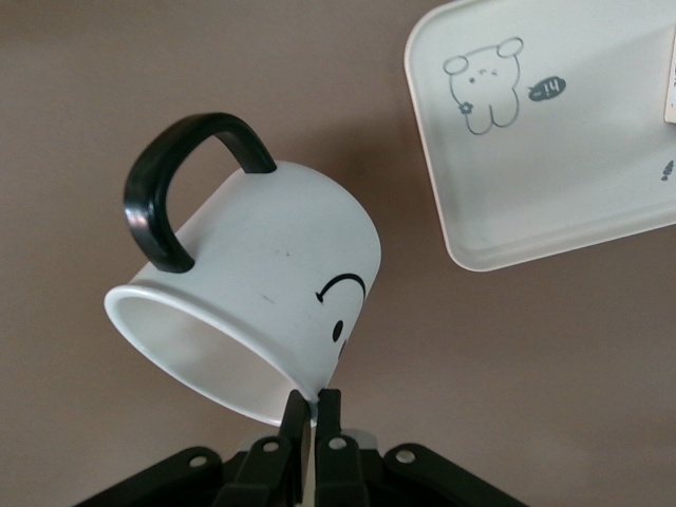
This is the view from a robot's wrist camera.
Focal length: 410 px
How far from the camera would you say the spot at pixel (372, 48) is?
30.8 centimeters

In the actual world, the spot at pixel (595, 123) is how far from the spot at pixel (577, 172)?
4.1 centimeters

Work out how far the spot at pixel (607, 205) is from the camera's viewpoint.
35.4 centimeters

what depth is the spot at pixel (595, 123) at
32.5 centimeters

What is the distance between the camera and the spot at pixel (577, 172)?
34.3 centimeters

checking depth order, the spot at pixel (426, 204) or the spot at pixel (138, 391) nearer the camera?
the spot at pixel (426, 204)

Distance from camera to the spot at pixel (483, 352): does it exceed 69 centimeters?
no

Based on this photo, what's the distance between the spot at pixel (607, 205) and the spot at pixel (426, 204)?
15.8 centimeters

